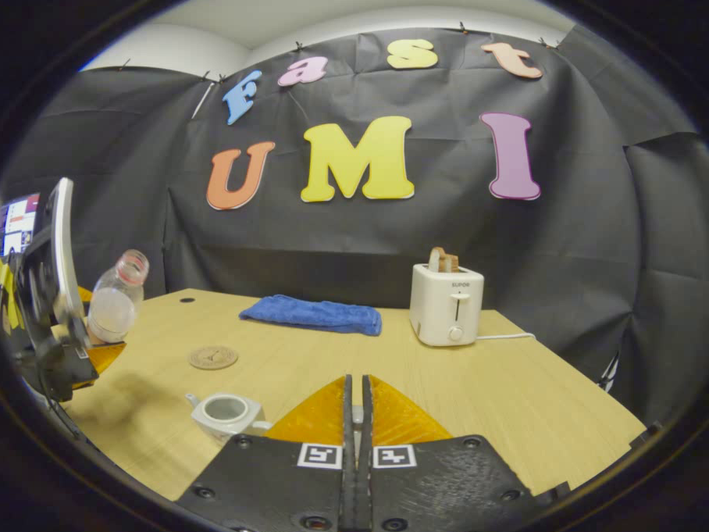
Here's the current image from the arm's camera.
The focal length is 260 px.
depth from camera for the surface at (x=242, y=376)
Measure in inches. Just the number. 13.1
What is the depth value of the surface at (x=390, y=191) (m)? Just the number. 0.681
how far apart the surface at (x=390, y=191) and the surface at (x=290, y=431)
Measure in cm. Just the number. 69.6
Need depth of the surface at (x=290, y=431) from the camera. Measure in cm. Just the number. 7.8
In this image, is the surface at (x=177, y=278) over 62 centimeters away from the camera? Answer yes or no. yes
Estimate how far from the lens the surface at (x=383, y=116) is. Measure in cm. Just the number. 66.5
